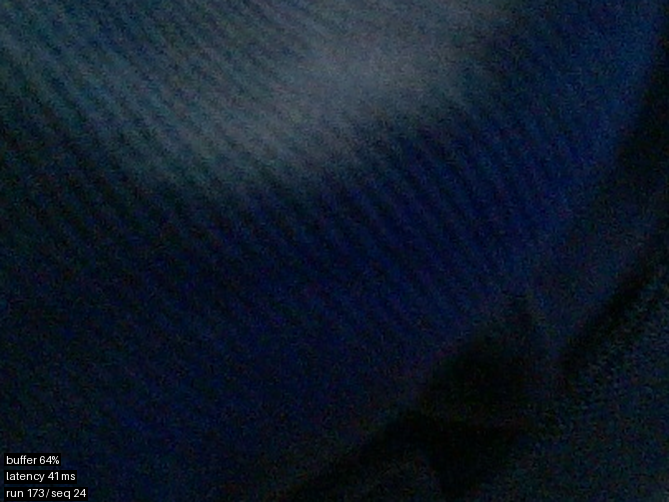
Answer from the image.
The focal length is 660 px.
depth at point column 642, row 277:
3 in
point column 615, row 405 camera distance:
3 in
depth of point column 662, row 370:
3 in
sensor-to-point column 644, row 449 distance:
3 in
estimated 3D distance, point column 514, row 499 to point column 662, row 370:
1 in
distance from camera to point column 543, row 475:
3 in
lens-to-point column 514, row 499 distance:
3 in
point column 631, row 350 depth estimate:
3 in
